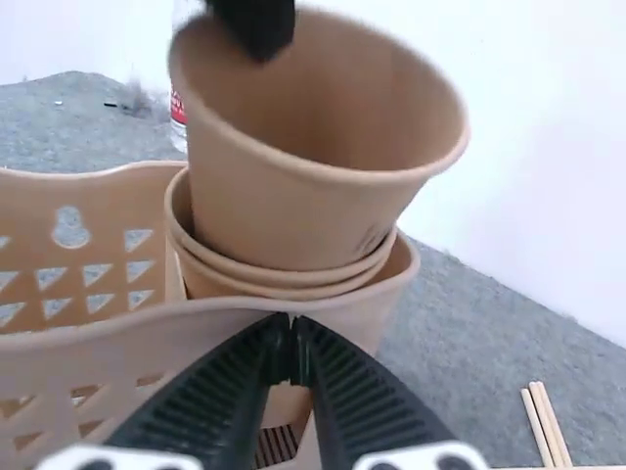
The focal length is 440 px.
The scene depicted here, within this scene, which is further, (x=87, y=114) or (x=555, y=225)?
(x=87, y=114)

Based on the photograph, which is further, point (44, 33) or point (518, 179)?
point (44, 33)

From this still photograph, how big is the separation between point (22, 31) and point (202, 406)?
0.873 metres

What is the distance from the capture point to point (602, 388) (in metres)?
0.363

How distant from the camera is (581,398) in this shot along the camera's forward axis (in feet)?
1.146

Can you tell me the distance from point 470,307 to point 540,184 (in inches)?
5.00

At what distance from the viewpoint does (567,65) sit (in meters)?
0.354

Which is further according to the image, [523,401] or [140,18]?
[140,18]

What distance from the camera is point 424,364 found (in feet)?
1.126

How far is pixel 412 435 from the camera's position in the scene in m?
0.083

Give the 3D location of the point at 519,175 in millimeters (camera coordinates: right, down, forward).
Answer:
(190, -52, 404)

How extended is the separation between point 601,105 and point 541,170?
0.222 ft

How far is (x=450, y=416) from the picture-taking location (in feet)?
1.013

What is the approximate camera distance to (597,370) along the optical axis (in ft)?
1.240

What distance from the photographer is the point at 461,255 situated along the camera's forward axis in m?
0.464

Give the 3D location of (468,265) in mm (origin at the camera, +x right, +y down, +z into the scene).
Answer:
(165, 34, 465)

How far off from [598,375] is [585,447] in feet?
0.281
